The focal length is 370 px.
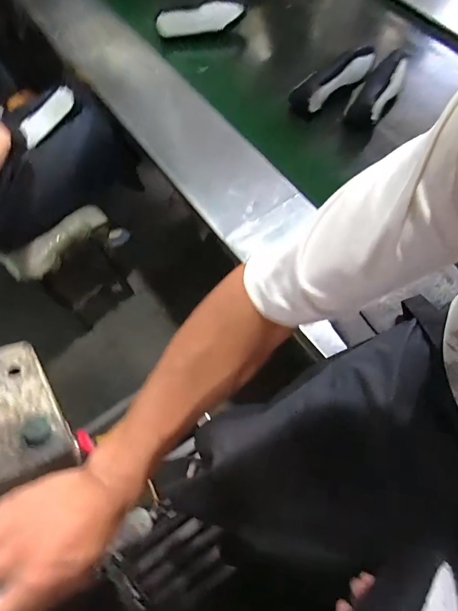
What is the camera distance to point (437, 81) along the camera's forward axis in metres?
1.16

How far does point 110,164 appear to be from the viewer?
1.24m

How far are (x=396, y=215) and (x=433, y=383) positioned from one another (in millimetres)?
384

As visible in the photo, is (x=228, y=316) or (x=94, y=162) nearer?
(x=228, y=316)

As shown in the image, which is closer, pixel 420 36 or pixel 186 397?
pixel 186 397

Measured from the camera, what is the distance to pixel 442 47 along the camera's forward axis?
1123 millimetres

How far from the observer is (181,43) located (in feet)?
4.08

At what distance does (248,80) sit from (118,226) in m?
0.79

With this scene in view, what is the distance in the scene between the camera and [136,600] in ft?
3.02

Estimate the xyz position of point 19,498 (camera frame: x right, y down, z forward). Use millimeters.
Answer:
(-187, 173, 327)

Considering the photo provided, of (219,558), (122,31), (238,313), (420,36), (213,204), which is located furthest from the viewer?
(122,31)

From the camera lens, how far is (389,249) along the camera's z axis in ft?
0.84

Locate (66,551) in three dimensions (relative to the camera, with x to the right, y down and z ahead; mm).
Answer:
(-139, 210, 308)

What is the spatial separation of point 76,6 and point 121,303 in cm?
111.5

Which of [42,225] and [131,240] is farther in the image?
[131,240]

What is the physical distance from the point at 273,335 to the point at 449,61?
127.3 centimetres

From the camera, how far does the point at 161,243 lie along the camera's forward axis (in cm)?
142.6

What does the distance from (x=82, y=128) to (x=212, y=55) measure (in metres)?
0.56

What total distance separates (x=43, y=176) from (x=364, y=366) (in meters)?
1.07

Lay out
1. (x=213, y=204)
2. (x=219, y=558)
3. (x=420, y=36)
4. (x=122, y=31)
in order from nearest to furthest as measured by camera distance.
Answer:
(x=213, y=204) → (x=219, y=558) → (x=420, y=36) → (x=122, y=31)

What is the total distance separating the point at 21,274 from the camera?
1.15 metres

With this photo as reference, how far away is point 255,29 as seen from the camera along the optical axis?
129.3cm

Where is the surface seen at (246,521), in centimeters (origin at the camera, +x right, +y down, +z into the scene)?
(2.7, 33.6, 55.4)
